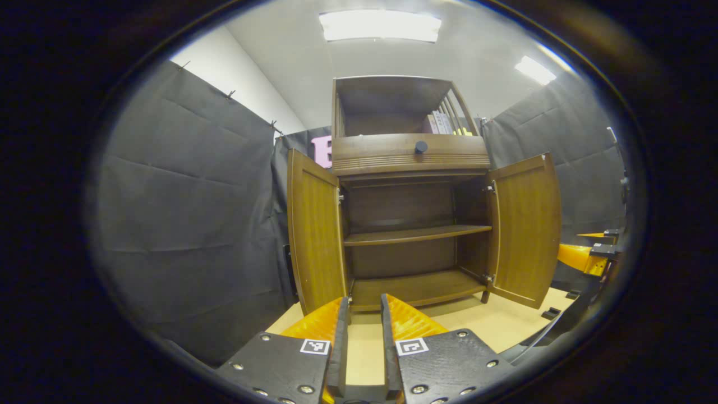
Q1. distance camera the spot at (235, 115)
A) 167 inches B) 100 inches C) 60 inches
A1. C

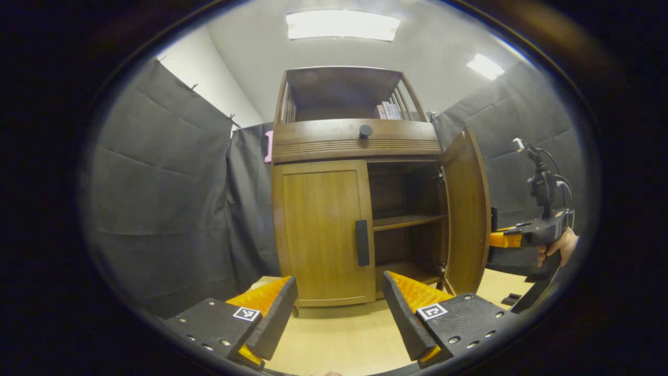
Q2. distance camera the spot at (321, 139)
A) 13 inches B) 7 inches
A2. A

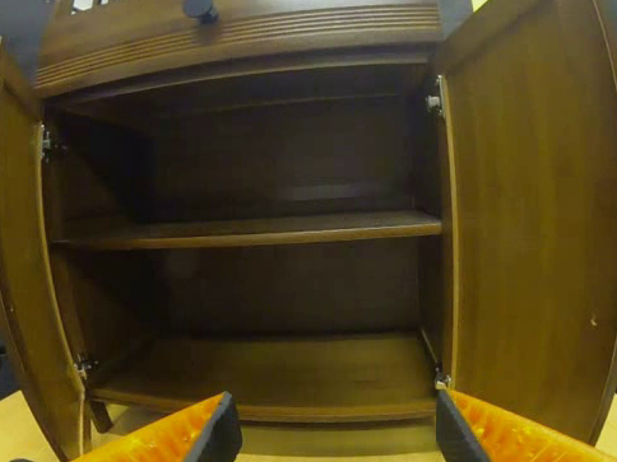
Q3. distance camera the shoe cabinet at (258, 169)
A) 29 inches B) 47 inches C) 18 inches
A3. A

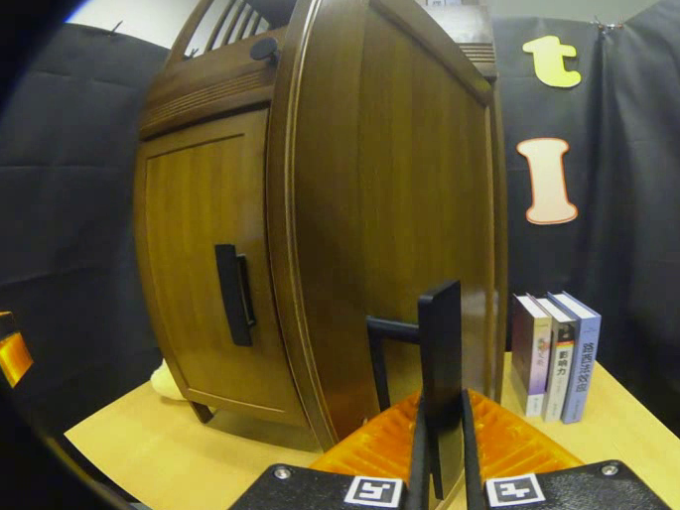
Q4. distance camera the spot at (534, 264)
A) 70 inches B) 99 inches C) 50 inches D) 36 inches
A4. D

